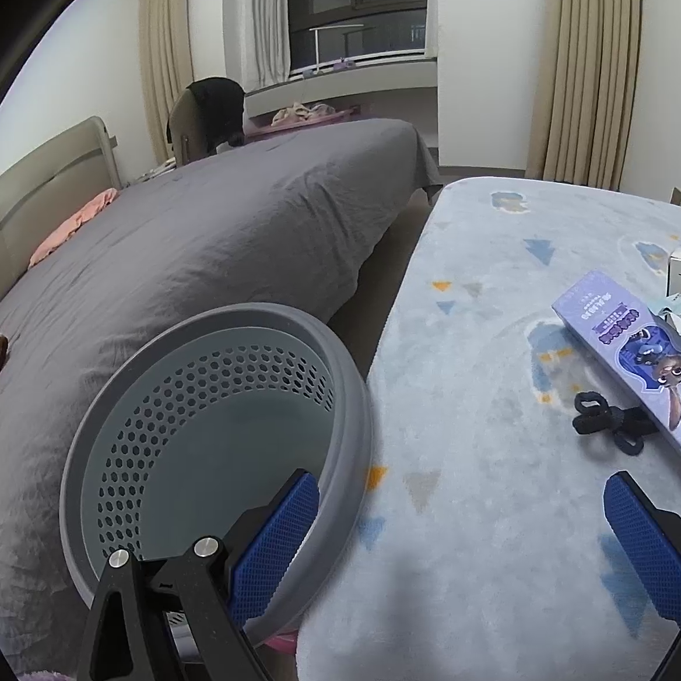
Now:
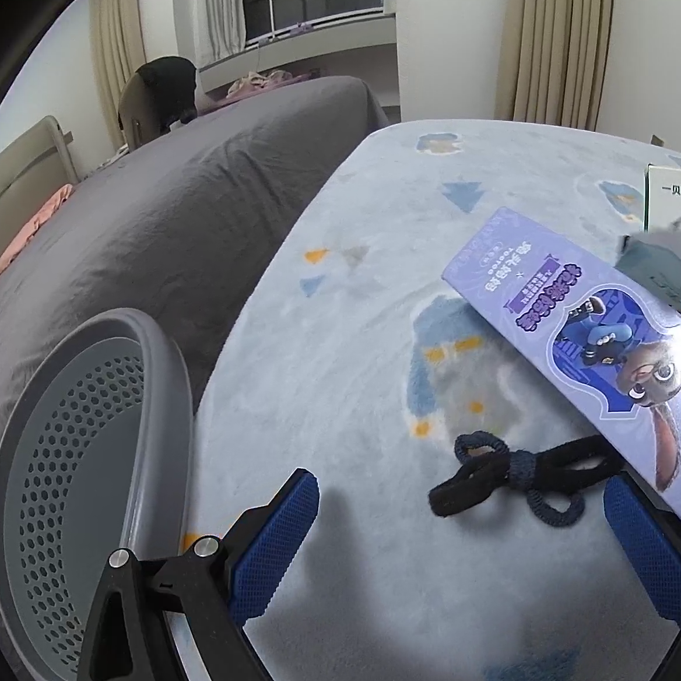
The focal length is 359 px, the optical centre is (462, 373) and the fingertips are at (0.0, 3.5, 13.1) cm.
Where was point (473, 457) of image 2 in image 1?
[587, 407]
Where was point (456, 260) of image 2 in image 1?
[563, 298]
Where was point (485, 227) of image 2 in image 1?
[583, 280]
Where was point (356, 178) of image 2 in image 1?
[452, 227]
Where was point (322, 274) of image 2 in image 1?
[452, 299]
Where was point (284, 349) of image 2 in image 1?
[437, 348]
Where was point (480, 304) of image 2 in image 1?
[578, 326]
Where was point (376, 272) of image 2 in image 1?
[493, 302]
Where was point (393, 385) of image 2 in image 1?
[522, 374]
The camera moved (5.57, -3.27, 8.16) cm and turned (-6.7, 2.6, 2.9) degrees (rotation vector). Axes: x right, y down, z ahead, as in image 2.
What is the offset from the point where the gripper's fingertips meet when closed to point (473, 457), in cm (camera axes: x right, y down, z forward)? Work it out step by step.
Same point in image 1: (587, 407)
Lens distortion: small
Corrected for the turn = (587, 407) rotated by (6.7, -2.6, -2.9) degrees = (569, 359)
Disparity in y = 359 − 457 = -98 px
Pixels from centre = 359 − 373 = -14 px
Depth = (focal length × move down − pixels from centre × move ahead) ÷ disparity = (359 × (-3.27) − (-14) × 8.16) ÷ (-98) = (-1173.93 − (-114.24)) ÷ (-98) = -1059.69 ÷ (-98) = 10.8 cm
Right of the camera = (x − centre x) × depth ÷ focal length = (473 − 462) × 10.8 ÷ 359 = 0.3 cm
Down from the camera = (y − centre y) × depth ÷ focal length = (457 − 373) × 10.8 ÷ 359 = 2.5 cm
From the fingertips = (right, down, depth) − fingertips = (0.3, 2.5, 10.8) − (0.0, 3.5, 13.1) = (0.3, -1.0, -2.3) cm
Between the fingers? maybe
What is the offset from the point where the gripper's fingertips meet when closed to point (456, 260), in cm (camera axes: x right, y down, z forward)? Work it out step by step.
Same point in image 1: (563, 298)
Lens distortion: small
Corrected for the turn = (563, 298) rotated by (6.7, -2.6, -2.9) degrees = (544, 249)
Disparity in x = 544 − 456 = 88 px
Pixels from centre = 544 − 462 = 82 px
Depth = (focal length × move right − pixels from centre × move ahead) ÷ disparity = (359 × 5.57 − 82 × 8.16) ÷ 88 = (1999.63 − 669.12) ÷ 88 = 1330.51 ÷ 88 = 15.1 cm
Right of the camera ≈ -0.3 cm
Down from the camera ≈ -4.9 cm
From the fingertips = (right, down, depth) − fingertips = (-0.3, -4.9, 15.1) − (0.0, 3.5, 13.1) = (-0.3, -8.4, 2.0) cm
Between the fingers? no
